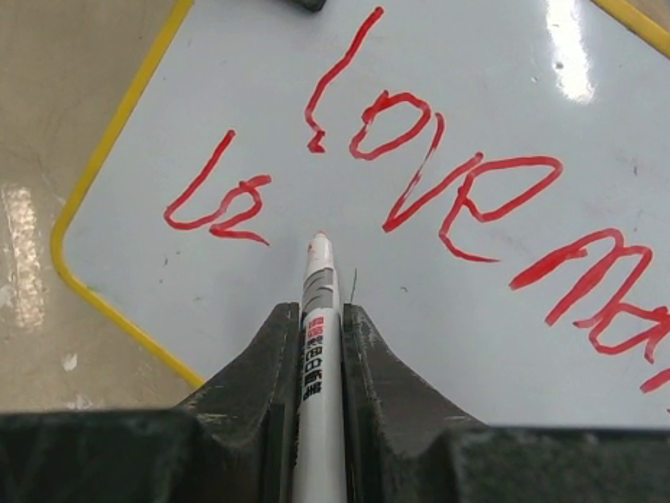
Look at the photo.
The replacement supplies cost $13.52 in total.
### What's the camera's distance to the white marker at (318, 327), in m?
0.126 m

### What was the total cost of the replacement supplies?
The replacement supplies cost $13.52 in total.

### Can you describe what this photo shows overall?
A black gripper holds a white marker with a printed label over a white board with a yellow border. Red handwriting runs across the board, including the word "love". A grey-brown floor is visible past the board's edge.

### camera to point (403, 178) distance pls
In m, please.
0.191 m

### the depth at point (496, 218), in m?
0.188 m

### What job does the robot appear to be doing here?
It seems to be writing on a whiteboard with a marker.

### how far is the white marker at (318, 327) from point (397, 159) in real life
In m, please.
0.084 m

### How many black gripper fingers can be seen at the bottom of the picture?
Two black gripper fingers can be seen.

